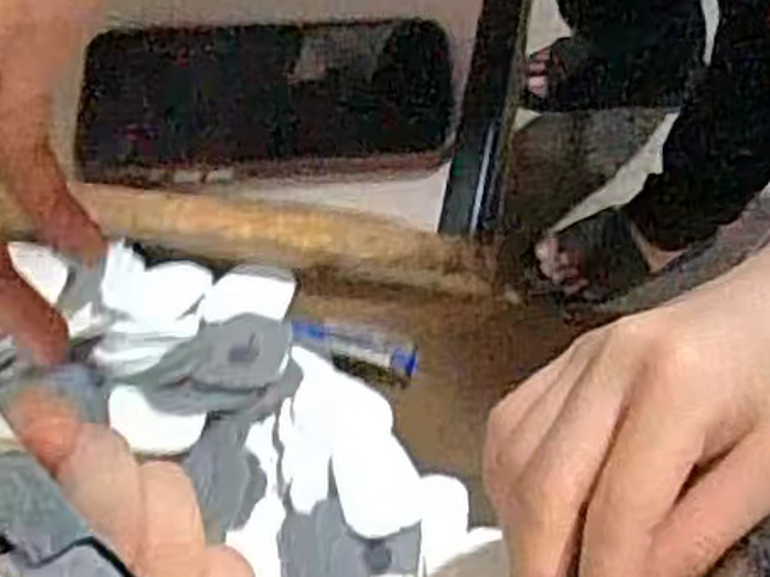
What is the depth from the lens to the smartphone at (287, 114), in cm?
47.7
